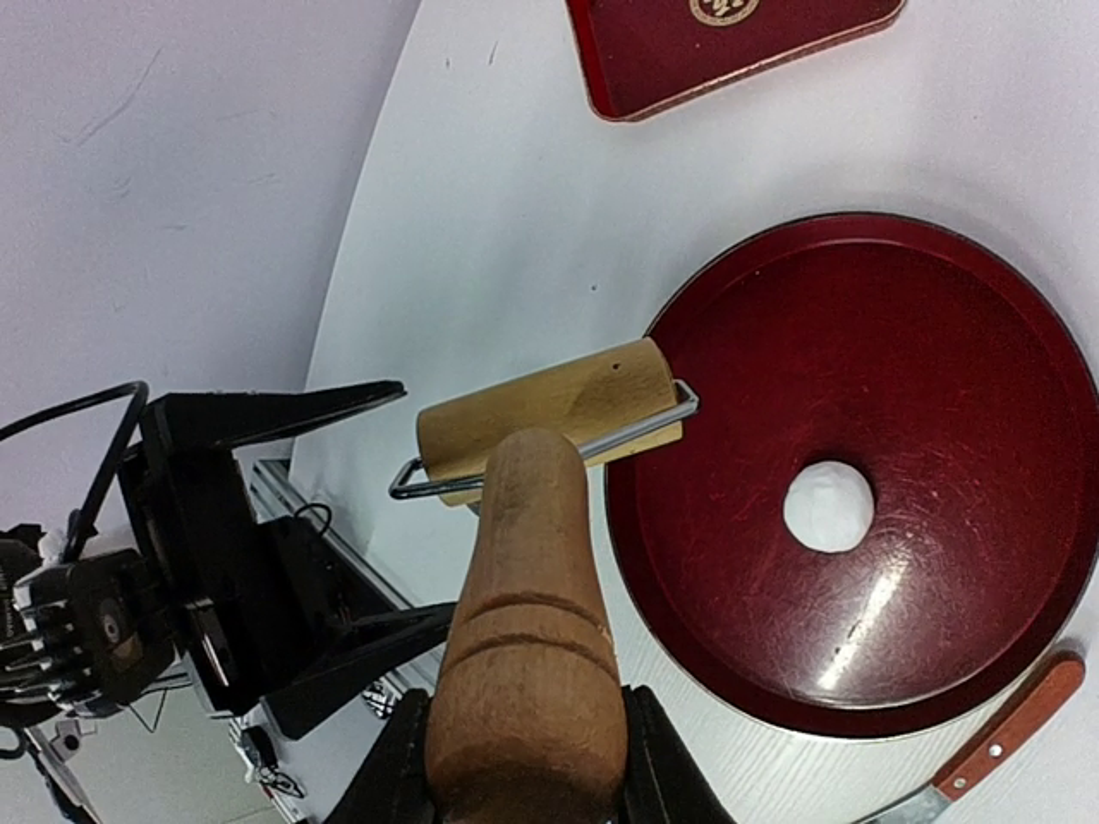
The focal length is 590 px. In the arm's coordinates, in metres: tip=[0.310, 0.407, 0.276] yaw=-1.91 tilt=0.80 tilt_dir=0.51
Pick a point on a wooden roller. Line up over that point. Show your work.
Wooden roller: pixel (522, 653)
Going straight down, the gripper lands at: (821, 519)
Gap right in the image ≈ 0.005 m (measured in the arm's xy plane; from this camera angle, the point appears left of the landing spot)
Gap up in the image ≈ 0.017 m (measured in the arm's xy plane; from this camera angle, the point appears below the landing spot)
Image right, in the arm's axes = (cos(yaw), sin(yaw)) = (cos(-1.91), sin(-1.91)) = (-0.333, -0.943)
Image up, in the arm's axes = (-sin(yaw), cos(yaw)) = (0.943, -0.333)
Move = gap right * image right + gap up * image up = 0.005 * (-0.333, -0.943) + 0.017 * (0.943, -0.333) = (0.014, -0.010) m
Target = tip + move = (0.310, 0.407) + (0.014, -0.010) = (0.324, 0.397) m
Length of the move = sqrt(0.014^2 + (-0.010)^2) = 0.017 m
Lined up already (within 0.02 m)? 0.017 < 0.02, so yes
